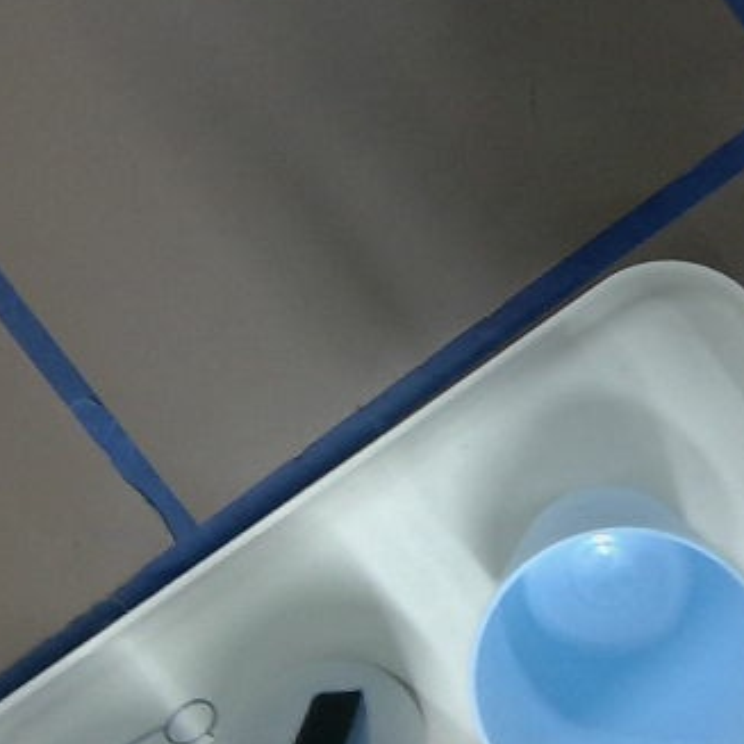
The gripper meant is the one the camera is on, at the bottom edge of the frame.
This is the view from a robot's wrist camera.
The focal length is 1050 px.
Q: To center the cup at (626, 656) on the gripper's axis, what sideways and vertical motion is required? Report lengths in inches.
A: right 0.7, down 2.3
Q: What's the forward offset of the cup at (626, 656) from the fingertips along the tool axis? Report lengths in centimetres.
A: 16.8
